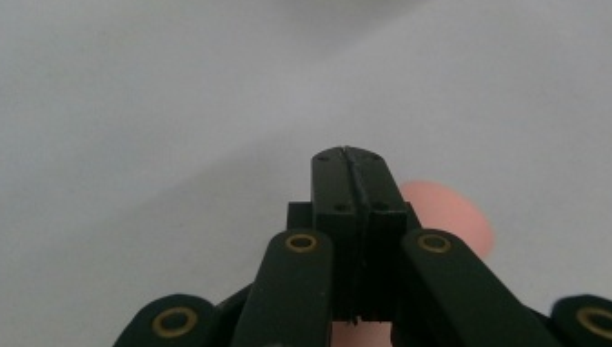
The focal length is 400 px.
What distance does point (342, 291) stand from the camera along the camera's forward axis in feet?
0.266

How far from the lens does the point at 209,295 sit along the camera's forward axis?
114 mm

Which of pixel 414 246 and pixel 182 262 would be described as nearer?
pixel 414 246

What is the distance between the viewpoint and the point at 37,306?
105mm

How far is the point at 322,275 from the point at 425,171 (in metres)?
0.089

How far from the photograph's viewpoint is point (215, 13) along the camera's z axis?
14.6 centimetres

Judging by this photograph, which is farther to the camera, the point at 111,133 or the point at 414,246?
the point at 111,133

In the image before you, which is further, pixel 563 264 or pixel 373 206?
pixel 563 264

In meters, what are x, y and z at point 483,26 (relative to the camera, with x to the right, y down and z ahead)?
(0.077, -0.063, 0.170)

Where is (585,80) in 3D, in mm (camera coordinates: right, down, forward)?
(121, -40, 171)

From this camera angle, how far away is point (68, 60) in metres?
0.130

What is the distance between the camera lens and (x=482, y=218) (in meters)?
0.139

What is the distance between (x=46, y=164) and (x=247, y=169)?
0.060 metres

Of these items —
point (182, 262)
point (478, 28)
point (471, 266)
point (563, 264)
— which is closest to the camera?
point (471, 266)

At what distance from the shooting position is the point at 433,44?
6.34 inches

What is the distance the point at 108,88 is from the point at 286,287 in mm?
103

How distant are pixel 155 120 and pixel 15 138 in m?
0.041

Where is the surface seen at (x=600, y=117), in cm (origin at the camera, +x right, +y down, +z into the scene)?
(12.4, -2.4, 16.5)

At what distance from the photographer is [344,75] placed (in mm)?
148

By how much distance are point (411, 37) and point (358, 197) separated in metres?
0.102

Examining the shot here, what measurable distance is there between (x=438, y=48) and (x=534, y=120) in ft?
0.159

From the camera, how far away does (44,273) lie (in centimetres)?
10.8

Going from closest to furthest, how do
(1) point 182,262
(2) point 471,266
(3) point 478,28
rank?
(2) point 471,266 → (1) point 182,262 → (3) point 478,28
